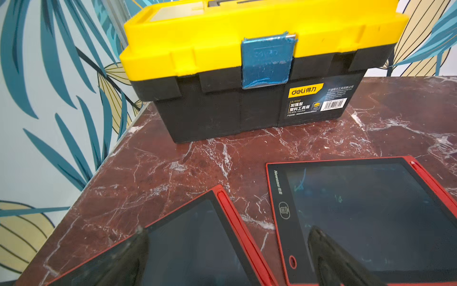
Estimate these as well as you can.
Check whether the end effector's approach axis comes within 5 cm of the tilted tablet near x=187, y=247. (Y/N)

N

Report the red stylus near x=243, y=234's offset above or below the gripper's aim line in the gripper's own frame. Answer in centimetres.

down 9.1 cm

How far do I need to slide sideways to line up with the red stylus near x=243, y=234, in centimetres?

right 1.8 cm

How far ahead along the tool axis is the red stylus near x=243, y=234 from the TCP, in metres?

0.063 m

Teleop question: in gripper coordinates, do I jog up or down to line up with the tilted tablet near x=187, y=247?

down

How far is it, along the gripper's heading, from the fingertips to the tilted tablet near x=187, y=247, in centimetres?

5.5 cm

